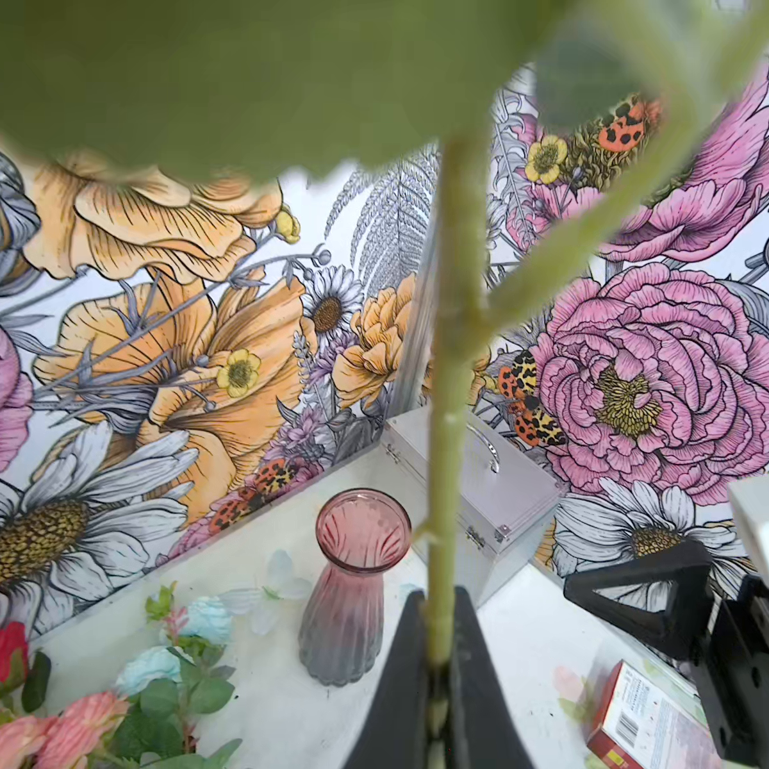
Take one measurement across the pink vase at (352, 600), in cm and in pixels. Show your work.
Actual size ~ 22.7 cm
Endpoints: (339, 685), (370, 489)
Apparent size = sqrt((370 - 339)**2 + (685 - 489)**2) = 198 px
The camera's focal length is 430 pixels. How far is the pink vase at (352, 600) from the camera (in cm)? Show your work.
Distance = focal length * actual size / apparent size = 430 * 22.7 / 198 = 49.3 cm
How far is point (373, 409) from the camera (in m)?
0.859
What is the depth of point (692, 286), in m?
0.545
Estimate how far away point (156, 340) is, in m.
0.456
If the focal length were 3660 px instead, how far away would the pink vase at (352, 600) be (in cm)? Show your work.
Distance = focal length * actual size / apparent size = 3660 * 22.7 / 198 = 419.6 cm
